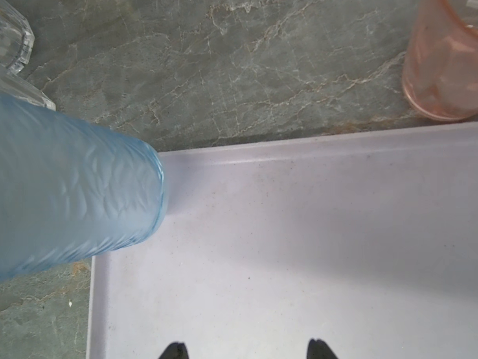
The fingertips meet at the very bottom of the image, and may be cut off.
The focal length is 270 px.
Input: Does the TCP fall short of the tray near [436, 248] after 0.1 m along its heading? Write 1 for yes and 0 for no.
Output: 0
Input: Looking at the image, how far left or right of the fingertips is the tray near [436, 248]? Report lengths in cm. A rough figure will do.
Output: right by 12 cm
